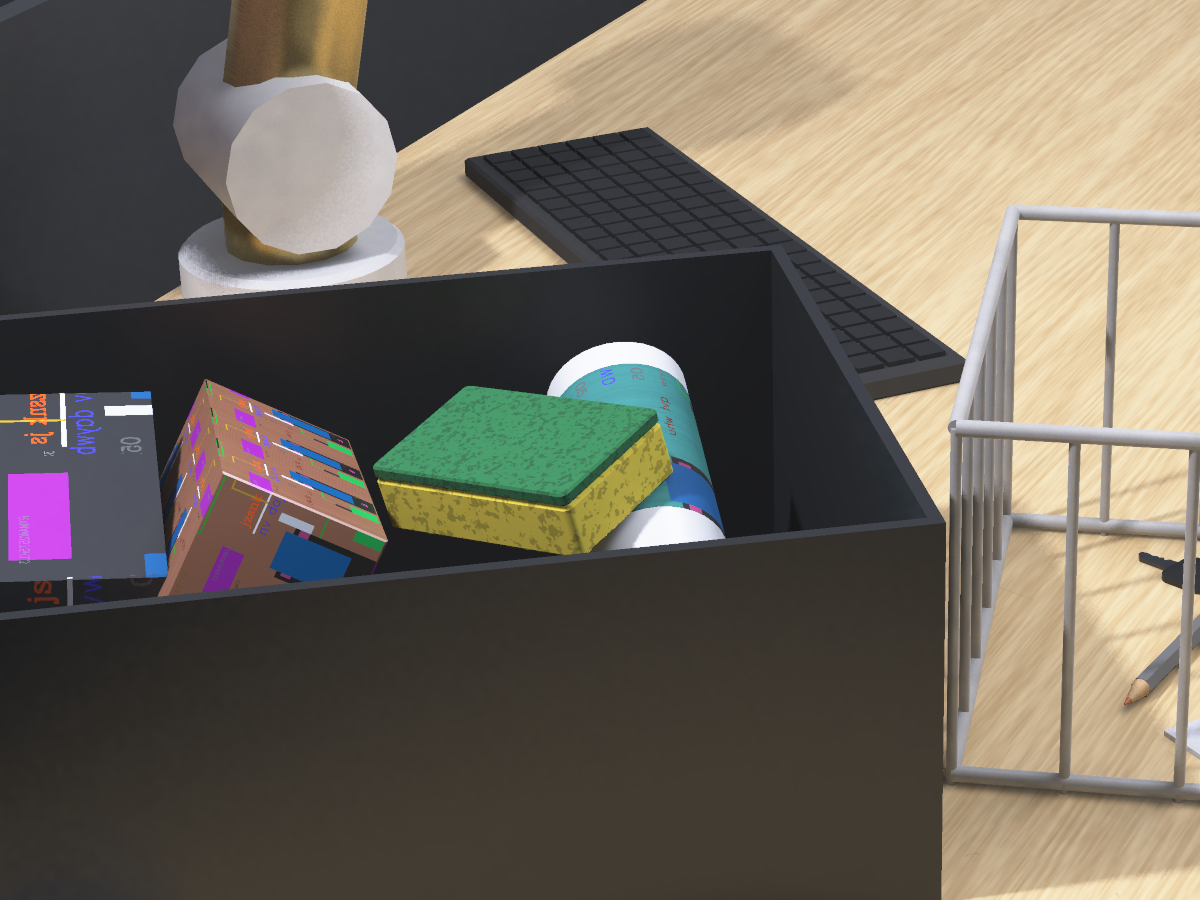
Prompt: Estimate the distance that separates the spot at [944, 773] and the spot at [269, 579]. Use meters. Roughly is fine.
Response: 0.3

Prompt: Estimate the distance that separates the sponge at [524, 470] and the spot at [133, 379]. Use meters. Roughly is fine.
Response: 0.2

Prompt: Estimate the distance that separates the box at [262, 500] and the spot at [1155, 788]. Use meters. Roughly is fine.
Response: 0.4

Prompt: Estimate the distance that separates the spot at [430, 347] and the spot at [640, 695]. Use meters. Roughly is fine.
Response: 0.3

